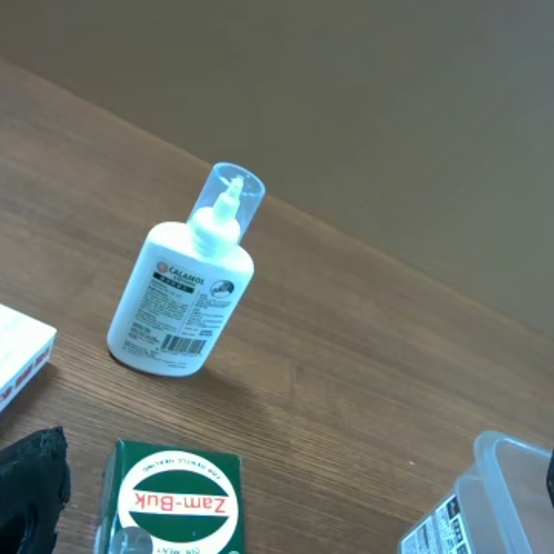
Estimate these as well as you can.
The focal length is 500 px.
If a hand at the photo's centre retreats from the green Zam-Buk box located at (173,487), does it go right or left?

right

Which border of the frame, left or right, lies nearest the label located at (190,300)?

left

